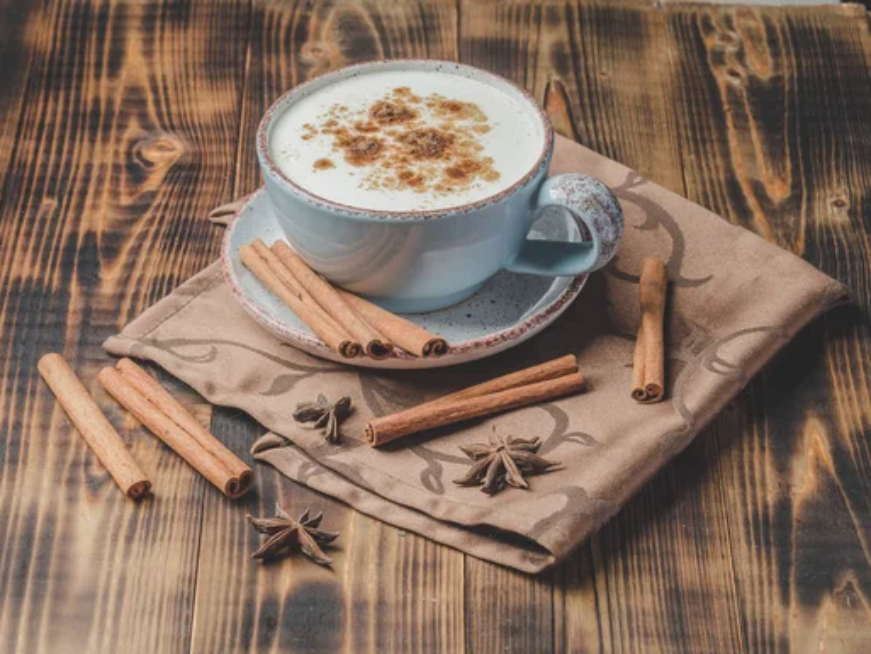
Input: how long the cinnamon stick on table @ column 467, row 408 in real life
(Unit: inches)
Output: Approx. 3.2 inches
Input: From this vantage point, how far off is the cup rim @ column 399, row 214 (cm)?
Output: Approx. 72.0 centimeters
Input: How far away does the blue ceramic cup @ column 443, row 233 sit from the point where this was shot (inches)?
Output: Approx. 28.6 inches
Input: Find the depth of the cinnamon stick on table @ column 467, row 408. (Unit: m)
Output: Approx. 0.735 meters
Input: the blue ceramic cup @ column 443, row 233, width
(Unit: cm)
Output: Approx. 9.0 centimeters
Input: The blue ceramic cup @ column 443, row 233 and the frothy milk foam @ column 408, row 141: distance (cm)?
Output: Approx. 5.1 centimeters
